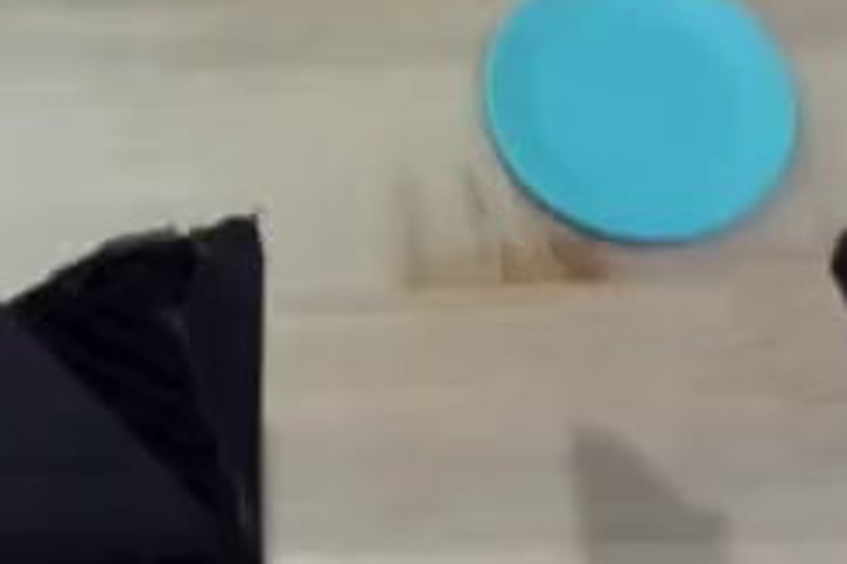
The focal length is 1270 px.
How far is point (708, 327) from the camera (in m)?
0.45
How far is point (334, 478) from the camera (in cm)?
43.1
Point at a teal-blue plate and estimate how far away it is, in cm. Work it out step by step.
Location: (642, 120)
Endpoints: (484, 103), (796, 103)
Apparent size = 796 - 484 = 312 px
Actual size ≈ 11.5 cm
Depth = focal length × actual size / apparent size = 1270 × 11.5 / 312 = 46.8 cm
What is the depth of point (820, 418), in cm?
43.7
